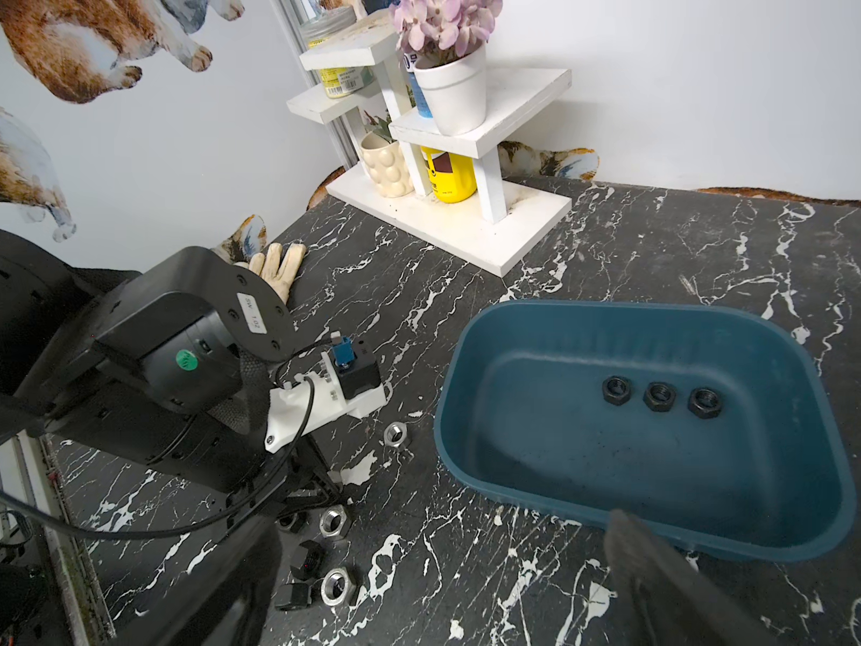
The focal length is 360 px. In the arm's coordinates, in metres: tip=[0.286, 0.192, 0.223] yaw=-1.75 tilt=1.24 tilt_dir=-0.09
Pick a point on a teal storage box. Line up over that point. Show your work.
Teal storage box: at (557, 447)
Going straight down, the gripper lands at: (526, 634)
Gap right in the picture ≈ 0.044 m
Gap up in the picture ≈ 0.116 m
Picture right, in the arm's axes = (cos(yaw), sin(yaw)) = (cos(-1.75), sin(-1.75)) = (-0.178, -0.984)
Picture up, in the arm's axes = (-sin(yaw), cos(yaw)) = (0.984, -0.178)
Move = gap right · picture right + gap up · picture up = 0.044 · (-0.178, -0.984) + 0.116 · (0.984, -0.178) = (0.106, -0.064) m
Goal = tip + move = (0.286, 0.192) + (0.106, -0.064) = (0.392, 0.128) m
Distance to move = √(0.106² + (-0.064)²) = 0.124 m
Lined up before moving (within 0.02 m)? 0.124 ≥ 0.02, so no
